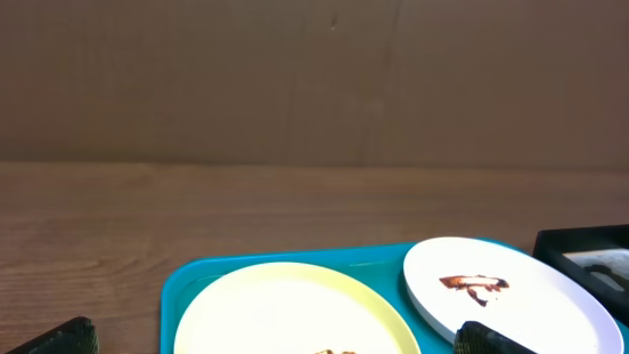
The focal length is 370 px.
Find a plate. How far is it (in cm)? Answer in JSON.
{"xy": [283, 312], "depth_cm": 32.6}
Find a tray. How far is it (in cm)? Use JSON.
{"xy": [372, 264], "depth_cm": 40.6}
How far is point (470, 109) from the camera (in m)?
0.647
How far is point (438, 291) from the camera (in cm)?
37.1
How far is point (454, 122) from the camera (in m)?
0.657
